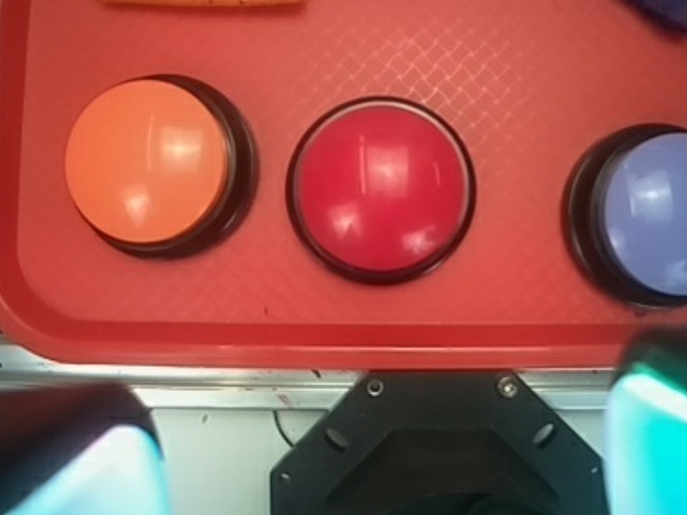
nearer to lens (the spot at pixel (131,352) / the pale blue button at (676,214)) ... the pale blue button at (676,214)
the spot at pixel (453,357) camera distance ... 0.272 m
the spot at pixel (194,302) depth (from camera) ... 0.290 m
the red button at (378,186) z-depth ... 0.254 m
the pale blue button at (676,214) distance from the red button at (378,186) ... 0.125 m
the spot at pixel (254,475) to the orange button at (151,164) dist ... 0.148 m
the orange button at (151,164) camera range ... 0.259 m
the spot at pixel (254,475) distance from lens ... 0.293 m
